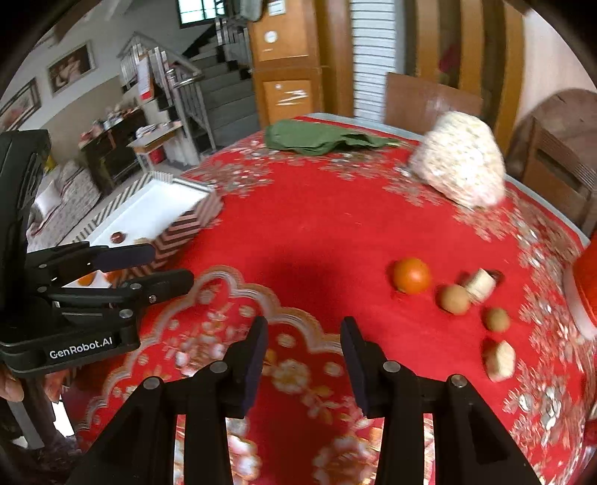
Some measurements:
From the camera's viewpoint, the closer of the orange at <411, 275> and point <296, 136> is the orange at <411, 275>.
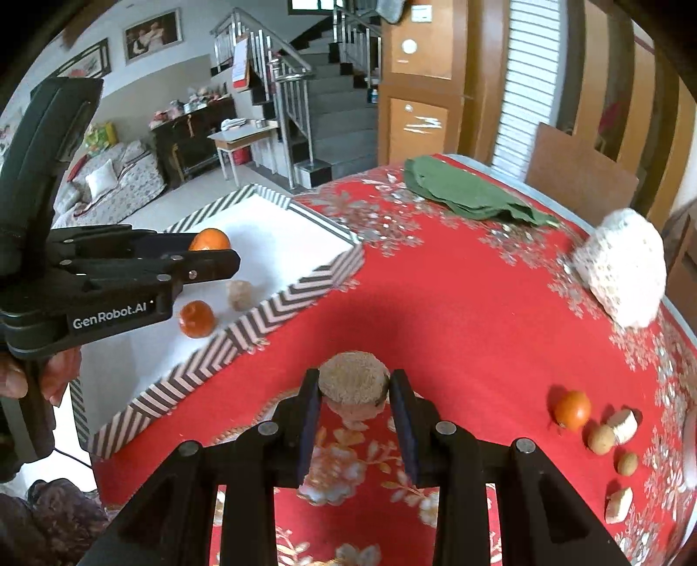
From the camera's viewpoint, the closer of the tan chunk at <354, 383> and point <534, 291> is the tan chunk at <354, 383>.
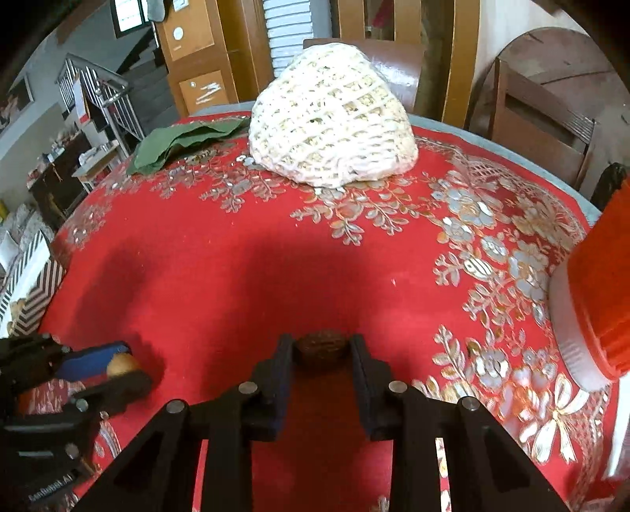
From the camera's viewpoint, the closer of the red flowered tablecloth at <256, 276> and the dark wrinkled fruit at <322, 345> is the dark wrinkled fruit.
